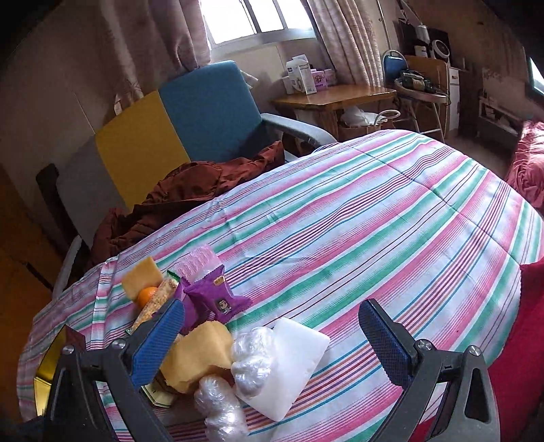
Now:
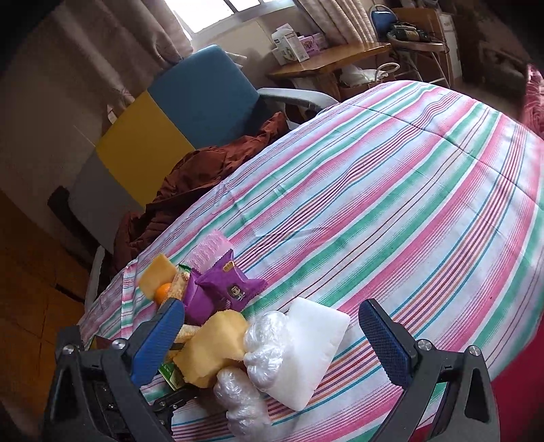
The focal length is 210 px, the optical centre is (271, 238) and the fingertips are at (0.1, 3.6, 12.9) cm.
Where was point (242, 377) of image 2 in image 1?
[224, 386]
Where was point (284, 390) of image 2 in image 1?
[267, 400]
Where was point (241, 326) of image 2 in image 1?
[227, 338]
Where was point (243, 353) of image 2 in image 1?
[230, 362]
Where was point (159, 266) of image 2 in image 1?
[146, 268]
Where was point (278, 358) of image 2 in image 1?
[267, 368]
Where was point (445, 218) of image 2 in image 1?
[421, 261]
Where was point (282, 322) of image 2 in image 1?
[271, 336]
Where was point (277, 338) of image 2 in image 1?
[266, 350]
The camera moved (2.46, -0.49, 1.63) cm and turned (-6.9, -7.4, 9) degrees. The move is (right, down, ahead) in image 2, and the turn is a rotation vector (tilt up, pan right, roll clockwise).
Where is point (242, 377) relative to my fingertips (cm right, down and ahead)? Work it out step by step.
Match in image 1: (224, 386)
Lens distortion: large, but it mostly cancels out here
Without the rotation = (224, 386) rotated by (6.9, 7.4, -9) degrees = (274, 352)
Shift in x = 274 − 242 = 32 px
Pixels from centre = 274 − 271 = 3 px
Depth = (focal length × move right − pixels from centre × move ahead) / shift = (210 × 2.46 − 3 × 1.63) / 32 = (516.6 − 4.89) / 32 = 511.71 / 32 = 16.0 cm
Right of the camera ≈ -2.6 cm
Down from the camera ≈ 12.8 cm
Offset = (right, down, depth) − fingertips = (-2.6, 12.8, 16.0) − (0.1, 3.6, 12.9) = (-2.7, 9.2, 3.1) cm
Between the fingers? no
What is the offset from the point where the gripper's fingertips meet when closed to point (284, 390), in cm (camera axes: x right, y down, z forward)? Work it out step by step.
Match in image 1: (267, 400)
Lens distortion: large, but it mostly cancels out here
Without the rotation = (267, 400) rotated by (6.9, 7.4, -9) degrees = (315, 361)
Shift in x = 315 − 284 = 31 px
Pixels from centre = 315 − 271 = 44 px
Depth = (focal length × move right − pixels from centre × move ahead) / shift = (210 × 2.46 − 44 × 1.63) / 31 = (516.6 − 71.72) / 31 = 444.88 / 31 = 14.4 cm
Right of the camera ≈ 1.2 cm
Down from the camera ≈ 13.0 cm
Offset = (right, down, depth) − fingertips = (1.2, 13.0, 14.4) − (0.1, 3.6, 12.9) = (1.1, 9.4, 1.5) cm
Between the fingers? no
